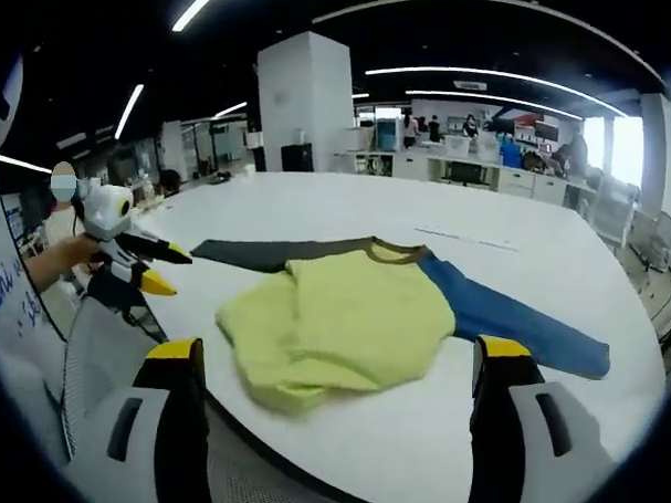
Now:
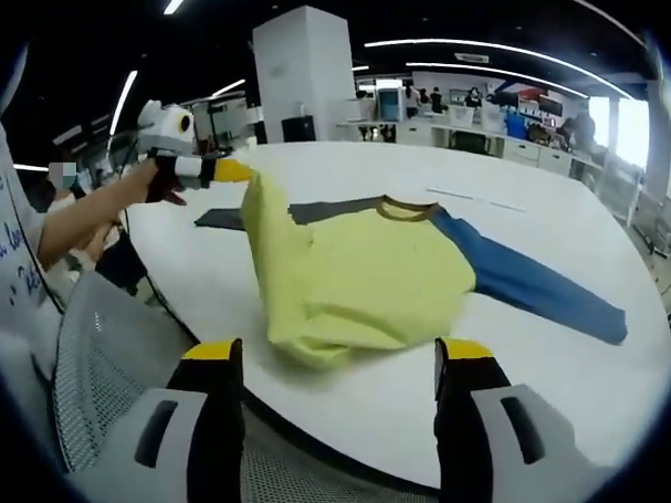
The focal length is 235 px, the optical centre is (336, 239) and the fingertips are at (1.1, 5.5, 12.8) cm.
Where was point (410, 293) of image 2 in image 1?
[389, 338]
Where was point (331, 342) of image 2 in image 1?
[311, 384]
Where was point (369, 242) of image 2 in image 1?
[355, 285]
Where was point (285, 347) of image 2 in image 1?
[268, 388]
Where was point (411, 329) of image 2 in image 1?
[386, 373]
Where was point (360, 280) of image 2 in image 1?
[343, 325]
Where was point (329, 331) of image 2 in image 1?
[311, 373]
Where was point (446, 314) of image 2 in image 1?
[423, 358]
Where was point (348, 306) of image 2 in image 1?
[330, 350]
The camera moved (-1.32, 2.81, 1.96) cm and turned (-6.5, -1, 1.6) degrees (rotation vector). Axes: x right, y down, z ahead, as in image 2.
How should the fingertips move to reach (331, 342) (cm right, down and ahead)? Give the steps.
In image 1: (311, 384)
Lens distortion: too large to triangulate
Depth by eye ~ 20.5 cm
Right of the camera ~ -0.5 cm
Down from the camera ~ 9.6 cm
From the fingertips = (right, down, depth) - fingertips = (-0.5, 9.6, 20.5) - (1.1, 5.5, 12.8) = (-1.6, 4.1, 7.7) cm
Between the fingers? no
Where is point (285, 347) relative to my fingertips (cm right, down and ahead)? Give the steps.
In image 1: (268, 388)
Lens distortion: too large to triangulate
Depth by eye ~ 19.9 cm
Right of the camera ~ -4.8 cm
Down from the camera ~ 10.1 cm
From the fingertips = (right, down, depth) - fingertips = (-4.8, 10.1, 19.9) - (1.1, 5.5, 12.8) = (-5.9, 4.6, 7.1) cm
Between the fingers? no
